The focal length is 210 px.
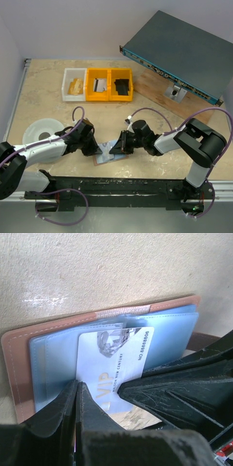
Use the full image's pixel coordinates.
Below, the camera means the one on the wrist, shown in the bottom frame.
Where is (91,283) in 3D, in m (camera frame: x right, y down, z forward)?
(-0.014, -0.038, 0.119)

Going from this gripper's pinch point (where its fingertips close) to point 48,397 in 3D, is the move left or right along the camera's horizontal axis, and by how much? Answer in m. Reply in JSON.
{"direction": "left", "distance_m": 0.020}

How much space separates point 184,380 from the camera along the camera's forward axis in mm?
160

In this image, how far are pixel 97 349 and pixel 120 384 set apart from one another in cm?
4.3

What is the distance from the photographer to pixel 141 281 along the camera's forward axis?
0.466ft

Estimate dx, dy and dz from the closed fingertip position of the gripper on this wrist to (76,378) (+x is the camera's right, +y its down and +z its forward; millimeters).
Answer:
(-1, -4, 2)

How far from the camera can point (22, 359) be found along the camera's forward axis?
116mm

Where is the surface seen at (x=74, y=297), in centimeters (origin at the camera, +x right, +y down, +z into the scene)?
(-2.4, -3.0, 11.8)

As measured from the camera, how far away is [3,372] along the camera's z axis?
114mm

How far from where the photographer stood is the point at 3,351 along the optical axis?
0.106m

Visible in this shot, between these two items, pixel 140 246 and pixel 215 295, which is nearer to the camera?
pixel 140 246

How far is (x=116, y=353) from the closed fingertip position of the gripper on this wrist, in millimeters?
36

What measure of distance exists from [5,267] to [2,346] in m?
0.041

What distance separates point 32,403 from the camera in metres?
0.139

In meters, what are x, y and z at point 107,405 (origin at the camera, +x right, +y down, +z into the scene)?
(-0.008, 0.048, 0.179)

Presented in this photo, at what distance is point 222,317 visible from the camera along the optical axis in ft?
0.808

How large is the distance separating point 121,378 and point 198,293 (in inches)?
3.98

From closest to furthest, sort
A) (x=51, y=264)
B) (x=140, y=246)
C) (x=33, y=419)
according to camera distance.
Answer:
(x=33, y=419) → (x=51, y=264) → (x=140, y=246)

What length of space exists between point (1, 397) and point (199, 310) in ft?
0.606

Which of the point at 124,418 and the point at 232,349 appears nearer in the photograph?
the point at 232,349

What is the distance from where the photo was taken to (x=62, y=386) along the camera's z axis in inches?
5.70

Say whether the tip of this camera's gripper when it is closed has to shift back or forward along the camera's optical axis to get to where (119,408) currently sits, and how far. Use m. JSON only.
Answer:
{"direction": "forward", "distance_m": 0.045}

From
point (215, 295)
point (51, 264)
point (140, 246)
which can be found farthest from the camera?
point (215, 295)

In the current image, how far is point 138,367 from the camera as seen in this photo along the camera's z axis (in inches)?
6.66

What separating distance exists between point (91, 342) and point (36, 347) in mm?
37

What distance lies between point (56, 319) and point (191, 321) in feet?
0.409

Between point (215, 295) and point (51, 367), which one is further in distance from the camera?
point (215, 295)
